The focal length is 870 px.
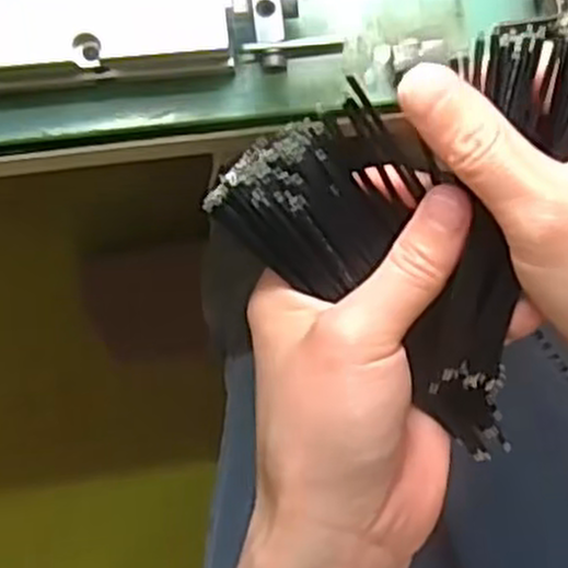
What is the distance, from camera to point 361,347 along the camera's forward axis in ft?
0.77

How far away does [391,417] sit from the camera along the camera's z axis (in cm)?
23.6

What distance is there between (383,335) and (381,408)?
0.02m

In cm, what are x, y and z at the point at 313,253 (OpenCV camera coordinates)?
(0.9, -0.9, 25.2)

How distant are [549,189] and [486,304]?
1.77 inches

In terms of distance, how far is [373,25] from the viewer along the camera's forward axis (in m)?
0.25

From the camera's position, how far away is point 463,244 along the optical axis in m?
0.24

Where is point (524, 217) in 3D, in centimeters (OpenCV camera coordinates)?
(6.1, -1.7, 21.3)

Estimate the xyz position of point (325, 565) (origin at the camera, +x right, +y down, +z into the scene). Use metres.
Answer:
(0.012, 0.077, 0.241)

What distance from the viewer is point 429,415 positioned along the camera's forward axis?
26.4 centimetres

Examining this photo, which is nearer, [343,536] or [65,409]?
[343,536]

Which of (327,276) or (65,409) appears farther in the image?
(65,409)

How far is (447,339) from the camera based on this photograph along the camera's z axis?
0.806ft

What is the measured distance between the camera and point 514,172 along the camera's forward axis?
211mm

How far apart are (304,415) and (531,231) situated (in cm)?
7.7

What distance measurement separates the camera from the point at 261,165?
253 millimetres

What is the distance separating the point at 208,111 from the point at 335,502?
0.379 feet

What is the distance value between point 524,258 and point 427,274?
1.18 inches

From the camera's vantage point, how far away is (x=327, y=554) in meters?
0.24

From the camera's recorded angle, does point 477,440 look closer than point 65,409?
Yes

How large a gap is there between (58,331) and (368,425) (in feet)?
2.69
